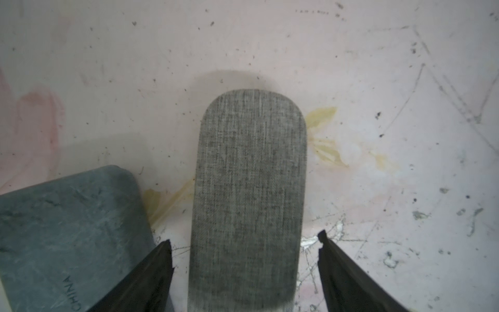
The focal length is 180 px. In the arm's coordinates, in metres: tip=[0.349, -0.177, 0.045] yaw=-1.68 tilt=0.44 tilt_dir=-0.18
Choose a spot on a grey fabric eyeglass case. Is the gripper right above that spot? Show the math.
Grey fabric eyeglass case: at (248, 189)
Going straight down, the gripper lands at: (246, 251)
Error right in the image ~ 0.001 m
Error up in the image ~ 0.033 m
Image right, in the arm's axes = (cos(yaw), sin(yaw)) = (cos(-1.68), sin(-1.68)) = (-0.109, -0.994)
Image up, in the arm's axes = (-sin(yaw), cos(yaw)) = (0.994, -0.109)
Move = error right * image right + error up * image up = 0.001 * (-0.109, -0.994) + 0.033 * (0.994, -0.109) = (0.033, -0.005) m
Target = tip + move = (0.349, -0.177) + (0.033, -0.005) = (0.382, -0.182) m
Length of the move = sqrt(0.033**2 + (-0.005)**2) = 0.033 m
Lined up (within 0.02 m)? 0.033 >= 0.02, so no
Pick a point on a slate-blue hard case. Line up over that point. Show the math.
Slate-blue hard case: at (68, 229)
Going straight down, the gripper lands at: (246, 251)
Error right in the image ~ -0.093 m
Error up in the image ~ 0.013 m
Image right, in the arm's axes = (cos(yaw), sin(yaw)) = (cos(-1.68), sin(-1.68)) = (-0.109, -0.994)
Image up, in the arm's axes = (-sin(yaw), cos(yaw)) = (0.994, -0.109)
Move = error right * image right + error up * image up = -0.093 * (-0.109, -0.994) + 0.013 * (0.994, -0.109) = (0.023, 0.091) m
Target = tip + move = (0.349, -0.177) + (0.023, 0.091) = (0.372, -0.086) m
Length of the move = sqrt(0.023**2 + 0.091**2) = 0.094 m
Lined up before the move (within 0.02 m)? 0.094 >= 0.02, so no
